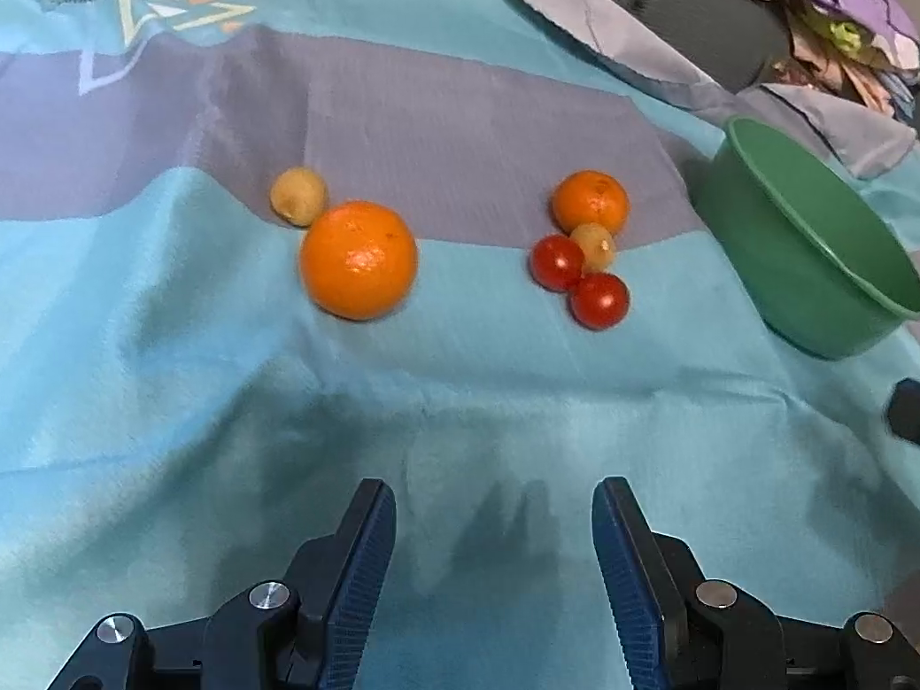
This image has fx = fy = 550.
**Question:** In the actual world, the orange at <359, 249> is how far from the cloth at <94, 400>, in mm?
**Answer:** 104 mm

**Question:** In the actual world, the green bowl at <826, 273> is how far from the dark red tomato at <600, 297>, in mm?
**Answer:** 146 mm

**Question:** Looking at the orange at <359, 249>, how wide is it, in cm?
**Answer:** 4.4 cm

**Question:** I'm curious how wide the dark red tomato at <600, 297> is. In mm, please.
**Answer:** 29 mm

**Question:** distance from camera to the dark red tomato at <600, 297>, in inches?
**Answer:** 9.8 in

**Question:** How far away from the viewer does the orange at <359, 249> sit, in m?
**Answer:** 0.187 m

